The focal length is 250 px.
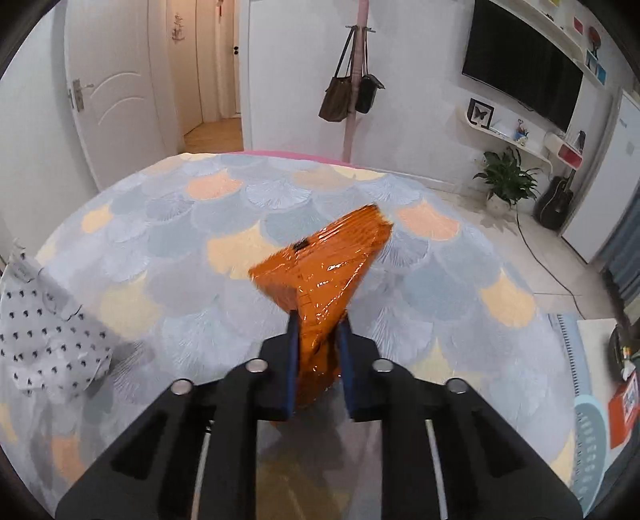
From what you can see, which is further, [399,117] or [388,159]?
[388,159]

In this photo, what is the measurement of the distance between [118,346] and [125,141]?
175.9 centimetres

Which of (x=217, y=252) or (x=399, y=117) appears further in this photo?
(x=399, y=117)

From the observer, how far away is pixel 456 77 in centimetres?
100.6

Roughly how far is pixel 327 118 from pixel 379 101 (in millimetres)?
413

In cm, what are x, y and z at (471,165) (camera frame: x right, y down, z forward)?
(107.8, -67.8, 143.1)

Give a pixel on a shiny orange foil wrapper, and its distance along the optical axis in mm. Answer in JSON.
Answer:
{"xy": [324, 268], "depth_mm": 121}

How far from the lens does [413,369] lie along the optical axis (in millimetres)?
119

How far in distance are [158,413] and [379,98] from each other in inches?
62.38

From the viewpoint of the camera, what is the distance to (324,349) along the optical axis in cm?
10.3

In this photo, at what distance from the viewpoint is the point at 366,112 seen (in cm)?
109.3

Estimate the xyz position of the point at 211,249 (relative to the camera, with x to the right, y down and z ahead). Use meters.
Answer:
(-0.079, -0.008, 0.167)

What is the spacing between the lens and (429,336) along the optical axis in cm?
13.2

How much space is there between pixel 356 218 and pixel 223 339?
103 mm

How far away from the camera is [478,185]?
1.532 m

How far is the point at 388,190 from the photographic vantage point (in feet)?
0.715

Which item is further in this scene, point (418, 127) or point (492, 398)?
point (418, 127)

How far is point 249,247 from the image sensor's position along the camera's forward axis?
6.68 inches
